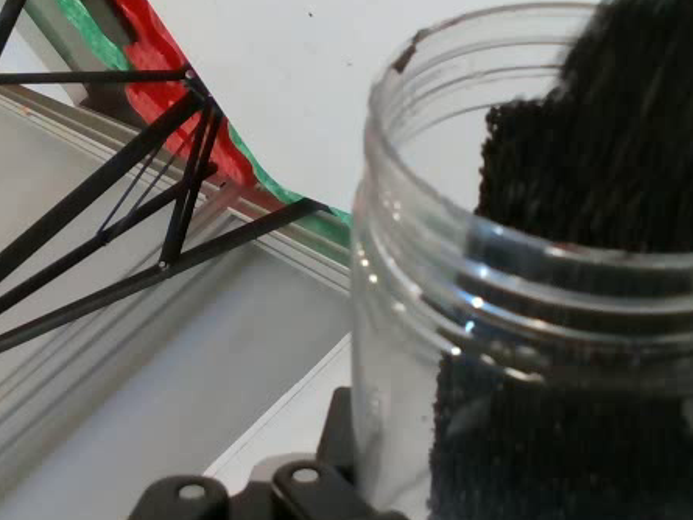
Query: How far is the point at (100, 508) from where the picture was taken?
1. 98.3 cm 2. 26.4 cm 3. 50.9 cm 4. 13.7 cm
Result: 1
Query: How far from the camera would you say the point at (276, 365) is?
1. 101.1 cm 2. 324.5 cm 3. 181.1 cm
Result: 1
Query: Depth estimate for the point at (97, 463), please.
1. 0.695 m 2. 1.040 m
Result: 2
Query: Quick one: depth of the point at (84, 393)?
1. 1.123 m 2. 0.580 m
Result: 1
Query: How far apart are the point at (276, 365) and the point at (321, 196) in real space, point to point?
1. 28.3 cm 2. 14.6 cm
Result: 1
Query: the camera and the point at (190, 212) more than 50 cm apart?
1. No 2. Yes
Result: 2
